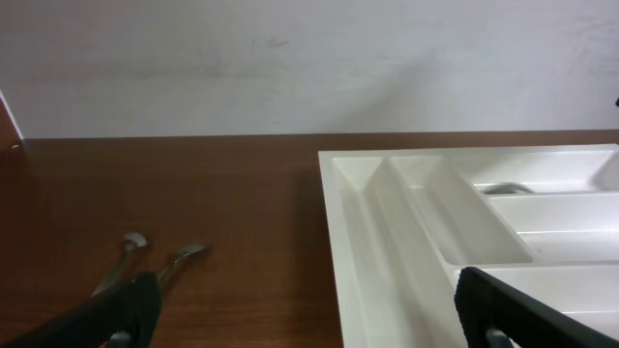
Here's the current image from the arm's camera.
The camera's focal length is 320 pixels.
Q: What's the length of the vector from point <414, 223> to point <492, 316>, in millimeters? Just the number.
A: 251
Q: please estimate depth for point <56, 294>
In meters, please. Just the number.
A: 0.297
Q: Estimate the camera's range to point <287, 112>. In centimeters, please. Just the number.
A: 60.0
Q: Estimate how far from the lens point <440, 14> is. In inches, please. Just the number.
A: 20.8
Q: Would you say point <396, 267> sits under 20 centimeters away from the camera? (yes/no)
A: no
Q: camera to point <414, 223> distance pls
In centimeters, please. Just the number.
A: 32.0
